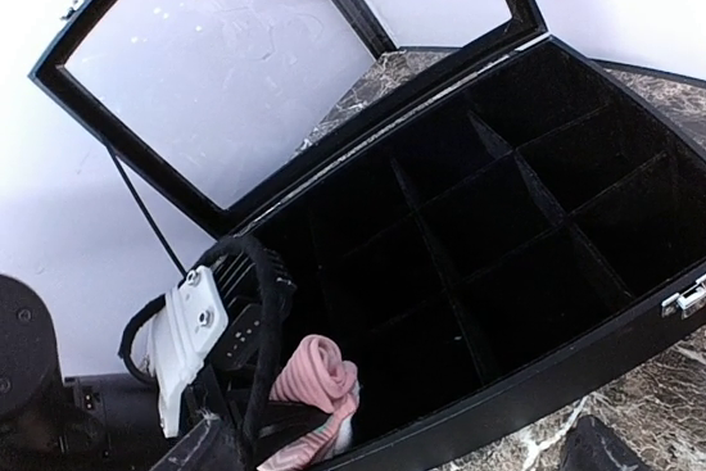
- How far do I shift left or right to line up with the black organizer box @ (x=517, y=252)? (Unit: metres) Use signs: + is right.
= 0.067
- Give the depth of the black organizer box @ (x=517, y=252) relative to the camera. (Unit: metres)
= 0.253
